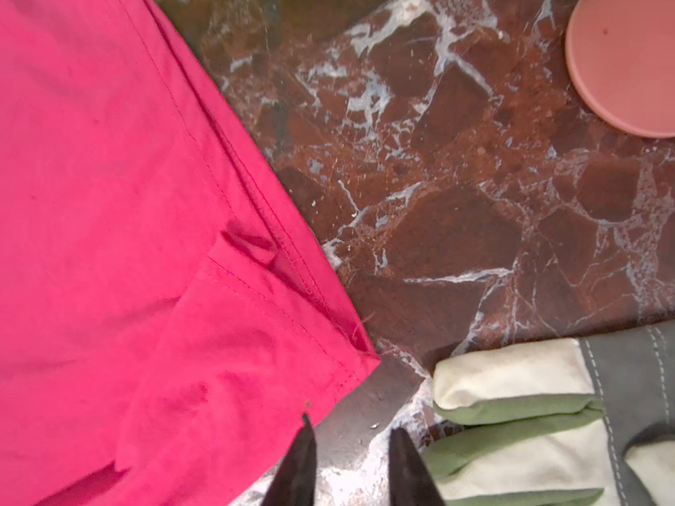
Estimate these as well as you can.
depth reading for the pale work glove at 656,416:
15.8 centimetres.
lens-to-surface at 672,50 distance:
14.1 centimetres.
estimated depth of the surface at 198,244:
19.1 centimetres.
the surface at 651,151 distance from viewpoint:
17.6 centimetres.
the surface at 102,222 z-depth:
19.6 centimetres.
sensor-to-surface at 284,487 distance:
7.1 centimetres.
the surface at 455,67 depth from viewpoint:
18.8 centimetres.
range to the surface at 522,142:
18.2 centimetres.
